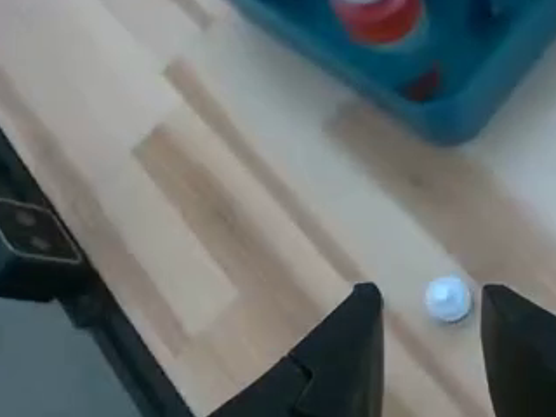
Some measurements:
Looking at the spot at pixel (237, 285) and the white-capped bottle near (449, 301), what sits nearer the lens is the white-capped bottle near (449, 301).
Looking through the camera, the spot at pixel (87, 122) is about 0.358 m away.
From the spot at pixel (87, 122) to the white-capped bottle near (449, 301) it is 0.247 m.
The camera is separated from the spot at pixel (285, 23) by 0.242 m.
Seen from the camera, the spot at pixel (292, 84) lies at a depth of 0.311 m.
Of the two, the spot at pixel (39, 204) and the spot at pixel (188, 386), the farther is the spot at pixel (39, 204).
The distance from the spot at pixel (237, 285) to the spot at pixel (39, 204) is 0.139 m.
